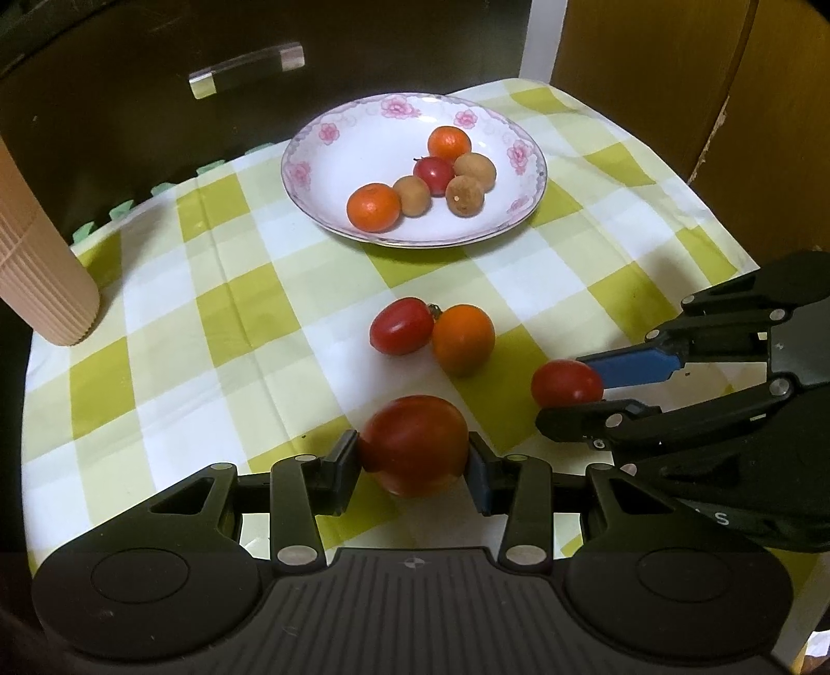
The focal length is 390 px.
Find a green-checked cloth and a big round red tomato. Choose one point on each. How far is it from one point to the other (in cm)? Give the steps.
Green-checked cloth: at (229, 345), depth ~ 20.3 cm
Big round red tomato: at (413, 444), depth ~ 12.7 cm
Difference across the image ~ 11.1 cm
Depth difference = 20.3 - 12.7 = 7.6 cm
Distance = sqrt(difference across the image**2 + depth difference**2) = sqrt(11.1**2 + 7.6**2) = 13.5 cm
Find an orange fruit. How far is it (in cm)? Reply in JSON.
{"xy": [373, 207], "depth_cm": 21.7}
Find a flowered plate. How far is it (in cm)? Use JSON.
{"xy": [373, 139], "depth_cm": 27.9}
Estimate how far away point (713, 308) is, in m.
0.133
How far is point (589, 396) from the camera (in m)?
0.159
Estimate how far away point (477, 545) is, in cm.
16.1
